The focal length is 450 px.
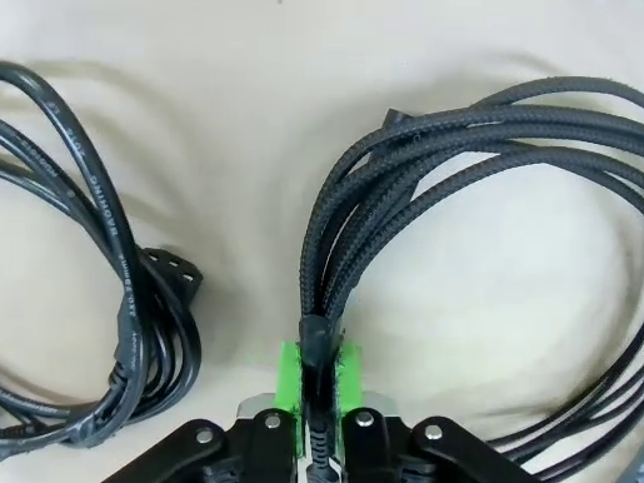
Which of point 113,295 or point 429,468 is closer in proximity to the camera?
point 429,468

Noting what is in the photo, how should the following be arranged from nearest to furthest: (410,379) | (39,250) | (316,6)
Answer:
(316,6) → (39,250) → (410,379)

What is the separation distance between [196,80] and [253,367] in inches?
4.23

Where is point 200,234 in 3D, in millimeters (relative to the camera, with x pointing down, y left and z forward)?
(-2, 42, 152)

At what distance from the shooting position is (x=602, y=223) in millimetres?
155

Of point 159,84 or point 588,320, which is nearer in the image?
point 159,84

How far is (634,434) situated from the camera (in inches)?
7.84

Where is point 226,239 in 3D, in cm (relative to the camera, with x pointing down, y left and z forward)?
(-0.1, 3.3, 15.3)

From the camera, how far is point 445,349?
6.74 inches

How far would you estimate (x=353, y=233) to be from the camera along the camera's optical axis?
0.13 metres

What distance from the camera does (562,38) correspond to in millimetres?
131

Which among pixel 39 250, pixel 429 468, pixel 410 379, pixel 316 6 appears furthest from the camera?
pixel 410 379

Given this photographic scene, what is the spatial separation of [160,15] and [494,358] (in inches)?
7.03

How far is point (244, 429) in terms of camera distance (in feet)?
0.32

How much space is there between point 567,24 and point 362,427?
145 millimetres

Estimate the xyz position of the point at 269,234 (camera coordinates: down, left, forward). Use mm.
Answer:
(-2, 18, 153)

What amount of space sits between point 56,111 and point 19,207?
6.1 centimetres

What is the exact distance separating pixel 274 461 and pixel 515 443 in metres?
0.15

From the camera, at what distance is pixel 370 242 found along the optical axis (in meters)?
0.13

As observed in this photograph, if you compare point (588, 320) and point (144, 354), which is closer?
point (144, 354)

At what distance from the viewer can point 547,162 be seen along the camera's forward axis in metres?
0.13

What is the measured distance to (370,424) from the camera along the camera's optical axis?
0.10 metres

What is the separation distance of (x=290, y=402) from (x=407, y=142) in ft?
0.25
